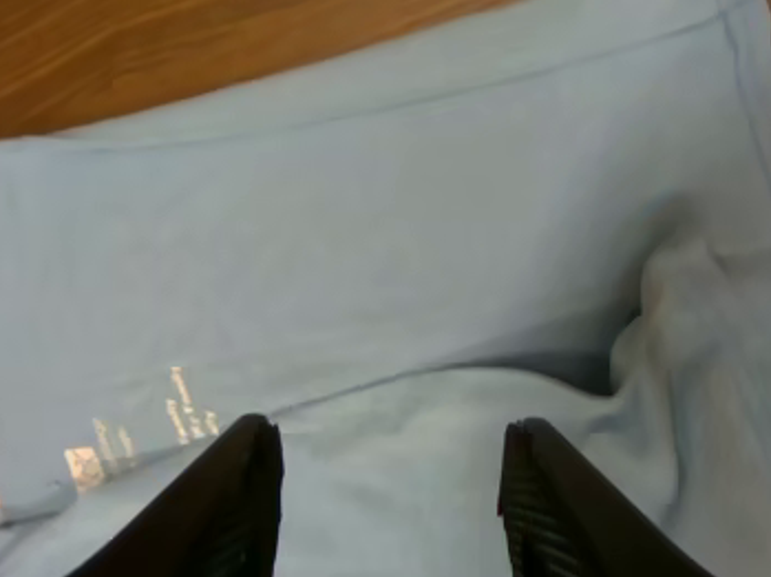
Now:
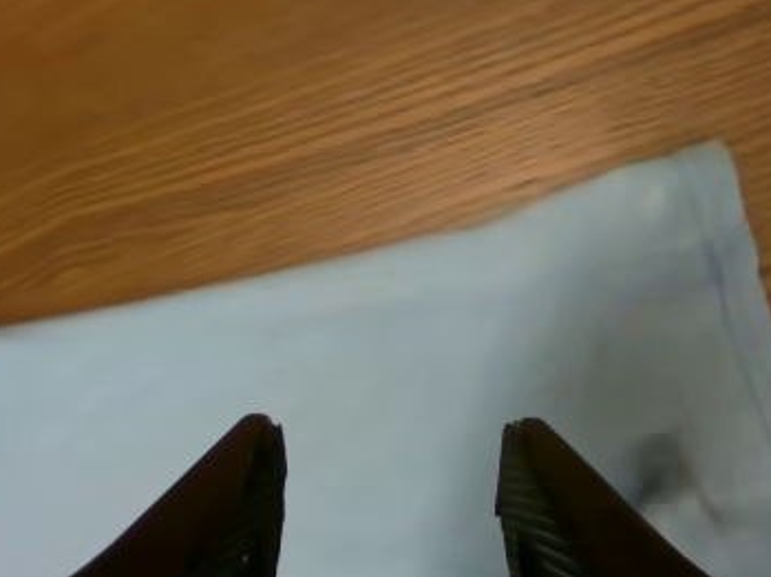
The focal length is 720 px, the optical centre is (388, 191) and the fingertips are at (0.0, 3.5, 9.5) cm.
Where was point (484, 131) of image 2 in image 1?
out of view
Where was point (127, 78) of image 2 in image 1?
out of view
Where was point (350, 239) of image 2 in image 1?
[390, 29]
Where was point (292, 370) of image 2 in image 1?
[341, 158]
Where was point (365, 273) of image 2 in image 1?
[405, 60]
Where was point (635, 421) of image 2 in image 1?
[649, 184]
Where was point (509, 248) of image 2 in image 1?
[537, 29]
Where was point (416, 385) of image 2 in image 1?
[454, 164]
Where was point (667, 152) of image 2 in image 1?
out of view
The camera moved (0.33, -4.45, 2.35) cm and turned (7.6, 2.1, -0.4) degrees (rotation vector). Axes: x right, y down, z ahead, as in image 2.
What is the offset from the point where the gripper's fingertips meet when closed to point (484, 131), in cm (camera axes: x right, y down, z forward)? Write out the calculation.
In image 1: out of view, so can't triangulate
Depth ≈ 26.4 cm
Right of the camera = (x − centre x) × depth / focal length = (484 − 388) × 26.4 / 720 = 3.5 cm
Down from the camera = (y − centre y) × depth / focal length = (131 − 191) × 26.4 / 720 = -2.2 cm
From the fingertips = (right, down, depth) − fingertips = (3.5, -2.2, 26.4) − (0.0, 3.5, 9.5) = (3.5, -5.7, 16.9) cm
If I closed now, would that point be between the fingertips? no
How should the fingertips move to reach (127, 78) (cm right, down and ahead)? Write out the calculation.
In image 1: out of view, so can't triangulate
Depth ≈ 30.5 cm
Right of the camera = (x − centre x) × depth / focal length = (127 − 388) × 30.5 / 720 = -11.1 cm
Down from the camera = (y − centre y) × depth / focal length = (78 − 191) × 30.5 / 720 = -4.8 cm
From the fingertips = (right, down, depth) − fingertips = (-11.1, -4.8, 30.5) − (0.0, 3.5, 9.5) = (-11.1, -8.3, 21.0) cm
If I closed now, would that point be between the fingertips? no
